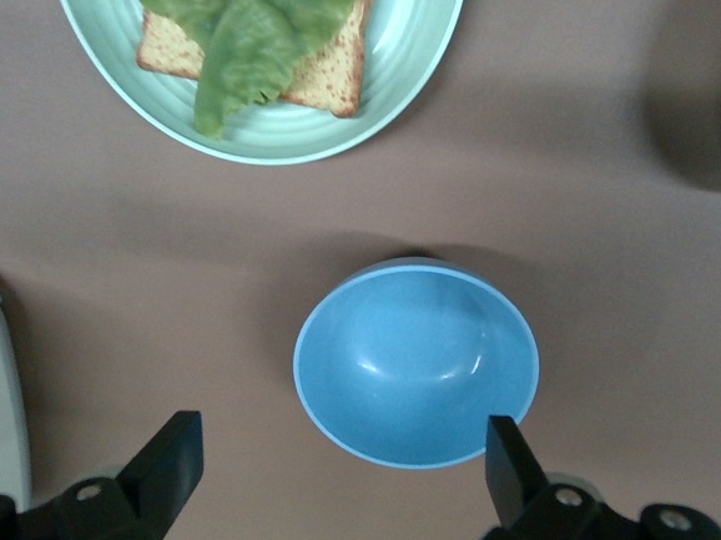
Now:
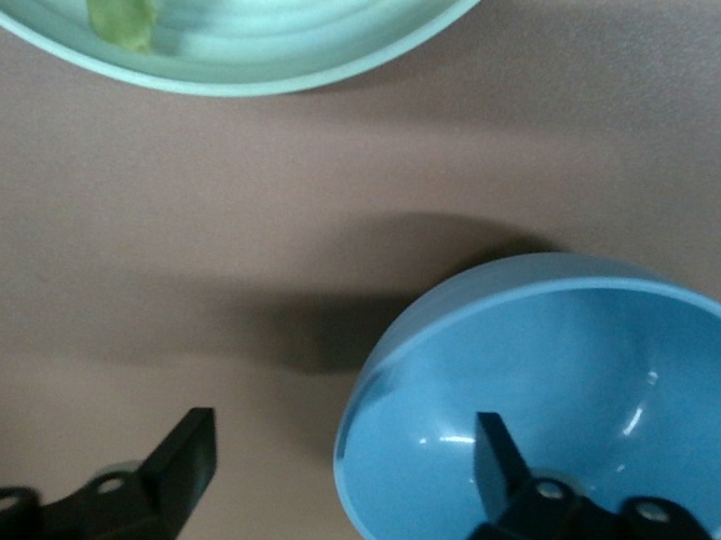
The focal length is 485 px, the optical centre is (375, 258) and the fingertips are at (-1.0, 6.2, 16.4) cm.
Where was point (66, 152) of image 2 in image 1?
[164, 182]
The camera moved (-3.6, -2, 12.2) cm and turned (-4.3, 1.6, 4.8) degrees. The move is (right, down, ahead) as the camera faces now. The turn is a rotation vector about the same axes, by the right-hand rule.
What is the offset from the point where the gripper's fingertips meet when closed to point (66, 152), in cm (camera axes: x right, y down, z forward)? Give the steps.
Same point in image 1: (164, 182)
Lens distortion: small
Corrected for the turn = (164, 182) rotated by (4.3, -1.6, -4.8) degrees = (137, 162)
Parallax in x = 137 - 66 = 71 px
Pixels from centre = 137 - 375 = -238 px
Depth = (focal length * move right - pixels from centre * move ahead) / parallax = (485 * (-3.6) - (-238) * 12.2) / 71 = (-1746 - (-2903.6)) / 71 = 1157.6 / 71 = 16.3 cm
Right of the camera = (x - centre x) * depth / focal length = (66 - 375) * 16.3 / 485 = -10.4 cm
Down from the camera = (y - centre y) * depth / focal length = (152 - 258) * 16.3 / 485 = -3.6 cm
From the fingertips = (right, down, depth) - fingertips = (-10.4, -3.6, 16.3) - (-1.0, 6.2, 16.4) = (-9.4, -9.8, -0.1) cm
Between the fingers? no
